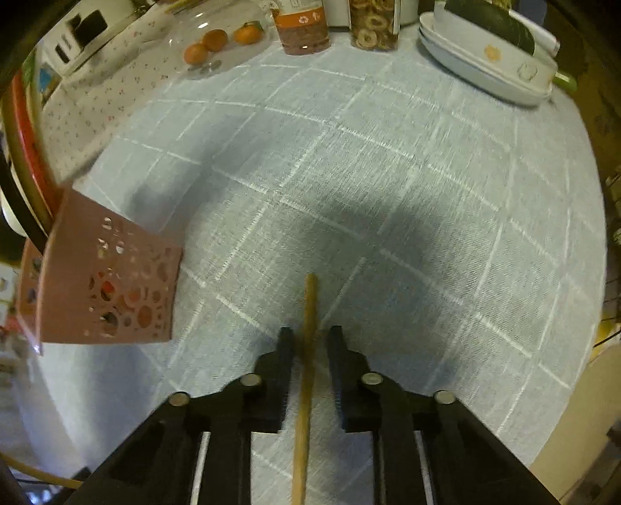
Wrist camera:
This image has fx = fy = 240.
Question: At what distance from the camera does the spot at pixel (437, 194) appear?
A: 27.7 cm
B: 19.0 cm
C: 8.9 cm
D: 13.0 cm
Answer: D: 13.0 cm

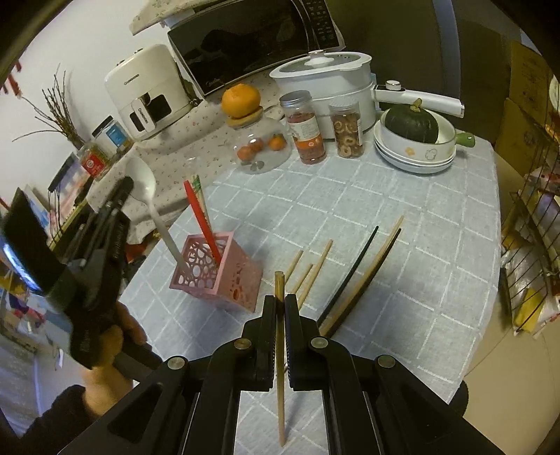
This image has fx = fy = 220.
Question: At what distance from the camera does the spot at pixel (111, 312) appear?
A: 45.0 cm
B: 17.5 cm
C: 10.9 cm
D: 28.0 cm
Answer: C: 10.9 cm

